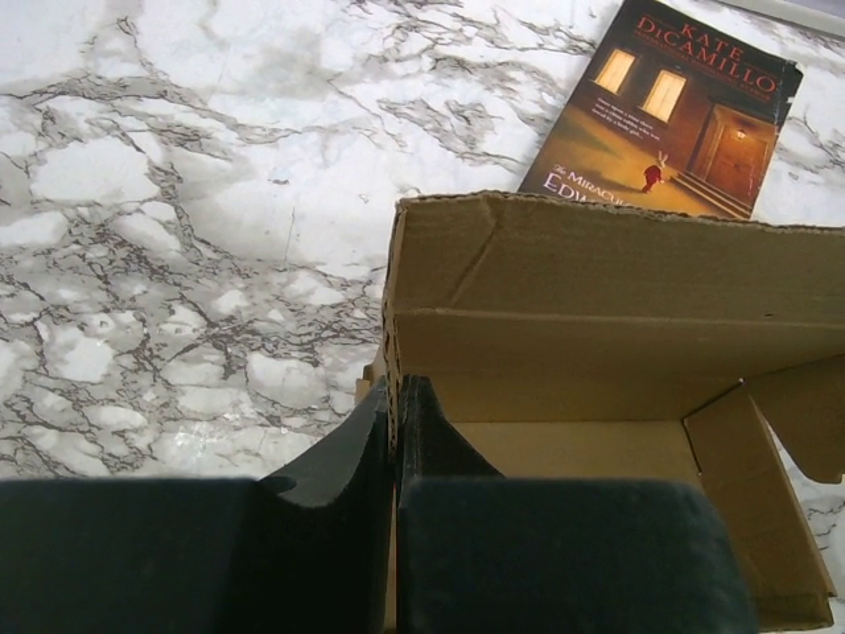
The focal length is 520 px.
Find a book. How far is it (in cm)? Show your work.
Pixel: (670, 122)
Edges: (576, 90), (763, 175)
Size in pixels = sqrt((763 - 576)**2 + (175 - 90)**2) = 205 px
Real size ~ 12.6 cm
Distance from the camera = focal length * real size / size in pixels = 520 * 12.6 / 205 = 32.0 cm
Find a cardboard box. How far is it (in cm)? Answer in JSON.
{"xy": [590, 340], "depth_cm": 16.7}
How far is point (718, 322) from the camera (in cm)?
15.8
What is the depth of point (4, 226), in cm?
24.8
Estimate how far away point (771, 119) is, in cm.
32.9
